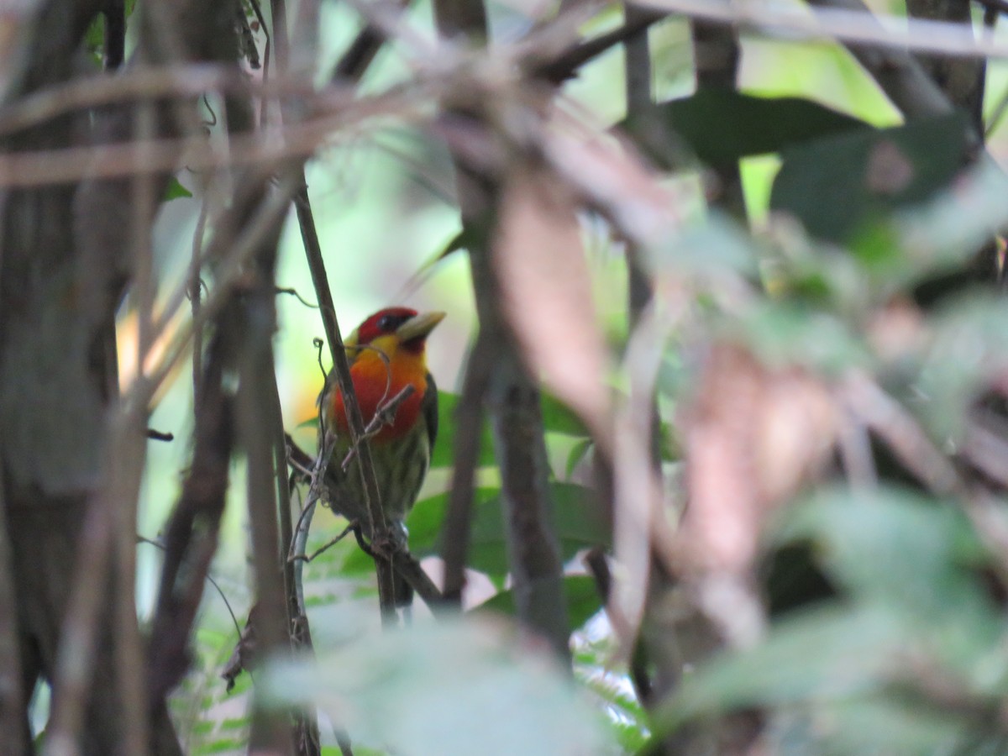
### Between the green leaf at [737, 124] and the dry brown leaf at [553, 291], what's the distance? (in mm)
161 mm

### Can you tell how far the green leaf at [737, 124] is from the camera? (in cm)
71.2 cm

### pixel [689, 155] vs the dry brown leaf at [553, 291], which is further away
pixel [689, 155]

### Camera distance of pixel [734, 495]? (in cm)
56.8 cm

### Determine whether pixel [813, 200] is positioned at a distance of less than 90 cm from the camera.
yes

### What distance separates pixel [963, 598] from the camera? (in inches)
21.1 in

